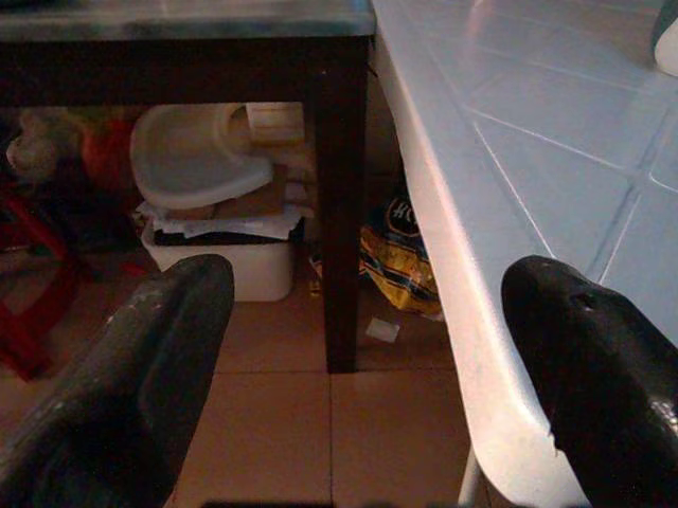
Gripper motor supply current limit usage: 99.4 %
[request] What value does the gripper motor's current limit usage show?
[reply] The gripper motor's current limit usage reads 99.4 %.
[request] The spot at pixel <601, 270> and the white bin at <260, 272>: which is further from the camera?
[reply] The white bin at <260, 272>
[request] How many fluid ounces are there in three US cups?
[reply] There are 24 US fluid ounces in three US cups.
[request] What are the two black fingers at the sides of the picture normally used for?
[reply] Gripping and picking up objects
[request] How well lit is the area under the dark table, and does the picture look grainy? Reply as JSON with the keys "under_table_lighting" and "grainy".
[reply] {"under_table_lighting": "dim", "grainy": true}
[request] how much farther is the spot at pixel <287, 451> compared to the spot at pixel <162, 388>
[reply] 29.0 inches
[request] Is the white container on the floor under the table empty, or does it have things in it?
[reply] It is full, with items piled up above its rim.
